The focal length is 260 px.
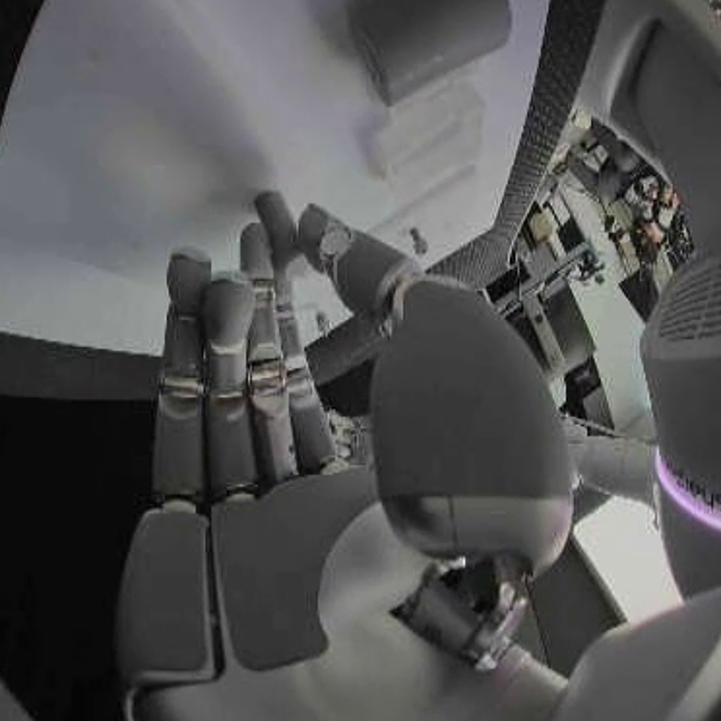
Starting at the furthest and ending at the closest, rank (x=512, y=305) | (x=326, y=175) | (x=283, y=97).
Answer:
1. (x=512, y=305)
2. (x=326, y=175)
3. (x=283, y=97)

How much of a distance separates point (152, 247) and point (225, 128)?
0.237 ft

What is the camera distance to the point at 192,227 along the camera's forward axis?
11.7cm

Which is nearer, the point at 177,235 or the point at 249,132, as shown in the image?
the point at 249,132

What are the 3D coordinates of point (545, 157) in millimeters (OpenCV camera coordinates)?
(226, -183, 224)

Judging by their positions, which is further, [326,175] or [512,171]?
[512,171]

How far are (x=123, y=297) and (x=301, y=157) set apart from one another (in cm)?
14.1

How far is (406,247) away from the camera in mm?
247

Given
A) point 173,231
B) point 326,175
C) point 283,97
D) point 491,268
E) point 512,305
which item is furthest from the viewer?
point 512,305

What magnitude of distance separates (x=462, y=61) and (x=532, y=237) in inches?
61.19

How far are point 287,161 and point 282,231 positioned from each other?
34 millimetres

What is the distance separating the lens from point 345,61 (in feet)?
0.27

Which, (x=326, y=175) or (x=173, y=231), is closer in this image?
(x=173, y=231)

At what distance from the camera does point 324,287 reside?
10.43 inches

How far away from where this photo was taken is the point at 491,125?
14.6 centimetres

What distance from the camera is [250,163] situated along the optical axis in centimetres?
10.5

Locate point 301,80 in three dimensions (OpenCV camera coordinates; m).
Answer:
(-0.024, -0.095, 0.081)

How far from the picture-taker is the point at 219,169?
98mm

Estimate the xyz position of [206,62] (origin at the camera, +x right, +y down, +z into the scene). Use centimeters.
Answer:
(-5.5, -8.5, 5.7)

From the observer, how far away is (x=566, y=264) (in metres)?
1.09

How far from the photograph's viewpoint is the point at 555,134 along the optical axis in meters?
0.19

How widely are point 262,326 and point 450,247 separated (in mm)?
301

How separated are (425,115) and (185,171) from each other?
0.14 meters
